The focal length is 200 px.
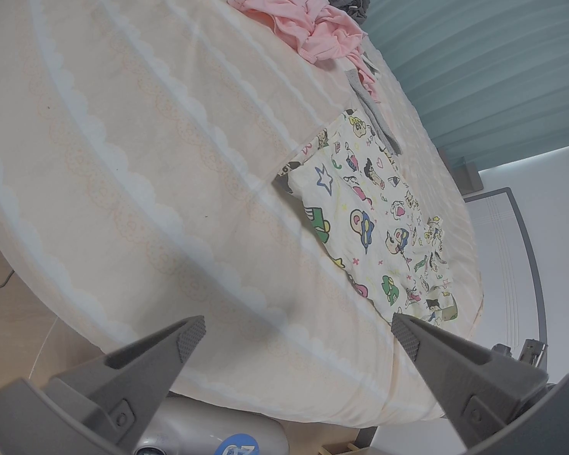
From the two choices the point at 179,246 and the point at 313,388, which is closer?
the point at 179,246

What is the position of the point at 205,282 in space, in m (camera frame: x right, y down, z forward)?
(-0.055, 0.039, 0.133)

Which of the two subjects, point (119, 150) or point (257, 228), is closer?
point (119, 150)

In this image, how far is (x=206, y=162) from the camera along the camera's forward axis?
0.486ft

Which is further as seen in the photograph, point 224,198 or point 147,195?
point 224,198

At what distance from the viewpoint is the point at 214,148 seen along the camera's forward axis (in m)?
0.15

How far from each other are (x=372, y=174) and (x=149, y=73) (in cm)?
33.6

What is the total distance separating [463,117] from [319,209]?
1702mm

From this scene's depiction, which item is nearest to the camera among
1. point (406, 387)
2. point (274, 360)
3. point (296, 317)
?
point (274, 360)

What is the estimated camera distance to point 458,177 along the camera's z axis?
1.33 meters

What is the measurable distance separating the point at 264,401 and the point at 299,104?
33.5cm

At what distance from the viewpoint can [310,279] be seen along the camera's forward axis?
190mm

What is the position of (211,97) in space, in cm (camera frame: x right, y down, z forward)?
(-6.9, -12.0, 16.0)

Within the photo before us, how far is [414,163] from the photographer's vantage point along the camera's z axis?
1.730 ft

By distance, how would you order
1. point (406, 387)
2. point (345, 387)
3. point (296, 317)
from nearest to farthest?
1. point (296, 317)
2. point (345, 387)
3. point (406, 387)

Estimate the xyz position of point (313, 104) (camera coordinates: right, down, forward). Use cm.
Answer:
(4.0, -18.0, 25.9)

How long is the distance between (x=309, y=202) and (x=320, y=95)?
0.22 metres

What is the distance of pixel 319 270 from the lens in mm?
200

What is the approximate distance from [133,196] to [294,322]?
0.16 metres

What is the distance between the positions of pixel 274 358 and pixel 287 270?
3.09 inches

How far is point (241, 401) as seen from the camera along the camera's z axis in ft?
0.43

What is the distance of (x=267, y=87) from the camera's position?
208 millimetres

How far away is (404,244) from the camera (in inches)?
13.21
